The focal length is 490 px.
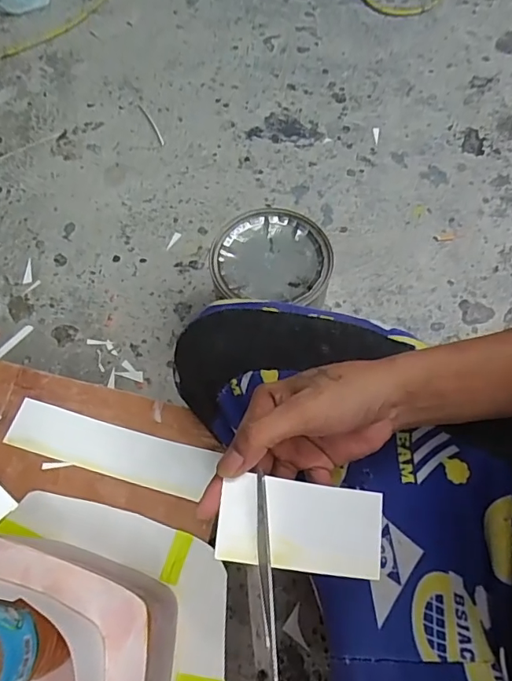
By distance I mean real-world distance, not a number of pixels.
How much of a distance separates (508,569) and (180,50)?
45.96 inches

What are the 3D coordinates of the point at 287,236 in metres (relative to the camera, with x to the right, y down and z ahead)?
(0.043, -0.141, 0.677)

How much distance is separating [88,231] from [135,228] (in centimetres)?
9.1

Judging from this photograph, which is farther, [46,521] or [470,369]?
[46,521]

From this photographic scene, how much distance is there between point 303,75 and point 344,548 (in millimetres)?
1045

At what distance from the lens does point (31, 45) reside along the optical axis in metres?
1.15

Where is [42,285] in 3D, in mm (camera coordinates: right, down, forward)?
(-383, -96, 881)

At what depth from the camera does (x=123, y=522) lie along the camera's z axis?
482mm

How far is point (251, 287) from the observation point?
2.115 ft

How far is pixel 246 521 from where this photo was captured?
0.956 feet

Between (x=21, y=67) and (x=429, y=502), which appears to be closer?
(x=429, y=502)

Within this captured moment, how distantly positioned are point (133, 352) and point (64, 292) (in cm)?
17.6

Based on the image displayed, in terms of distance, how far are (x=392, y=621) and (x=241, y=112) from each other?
980 millimetres

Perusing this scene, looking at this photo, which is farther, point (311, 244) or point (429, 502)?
point (311, 244)

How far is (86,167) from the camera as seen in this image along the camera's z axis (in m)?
0.99

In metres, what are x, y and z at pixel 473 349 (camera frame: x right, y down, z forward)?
(0.153, 0.007, 0.345)

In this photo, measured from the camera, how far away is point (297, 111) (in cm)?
103.6

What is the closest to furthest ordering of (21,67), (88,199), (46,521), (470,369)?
(470,369) → (46,521) → (88,199) → (21,67)

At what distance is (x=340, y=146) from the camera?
1.01 m

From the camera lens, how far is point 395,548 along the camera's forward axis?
1.237ft

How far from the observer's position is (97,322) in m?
0.85

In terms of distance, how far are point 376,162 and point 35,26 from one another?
0.85 m

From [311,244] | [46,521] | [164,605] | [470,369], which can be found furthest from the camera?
[311,244]
